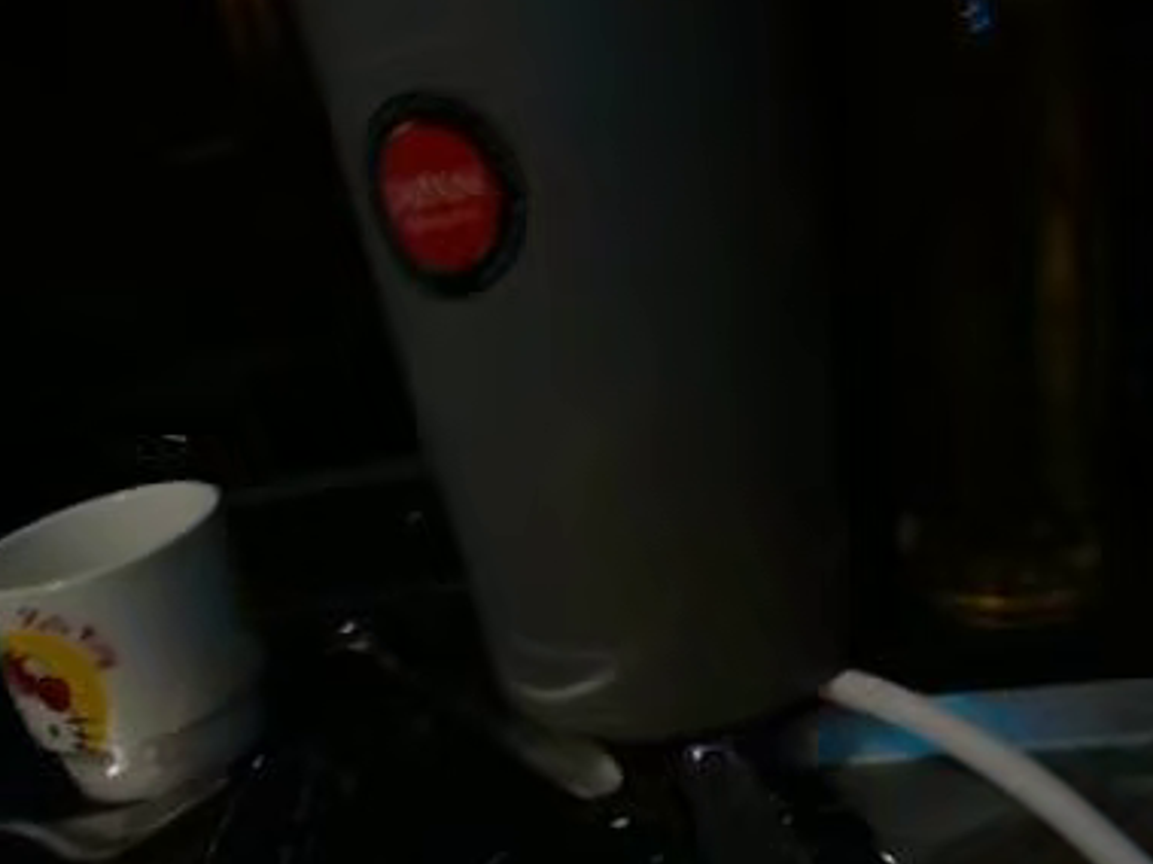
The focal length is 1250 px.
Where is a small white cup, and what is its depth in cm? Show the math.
Position in the image: (107, 600)
Opposite edges: (7, 687), (238, 610)
Size in pixels = sqrt((238 - 7)**2 + (687 - 610)**2) = 243 px
Actual size ~ 7.5 cm
Distance = focal length * actual size / size in pixels = 1250 * 7.5 / 243 = 38.6 cm
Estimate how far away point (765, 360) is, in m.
0.310
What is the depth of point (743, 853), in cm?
9.6
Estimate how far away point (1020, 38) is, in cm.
29.5
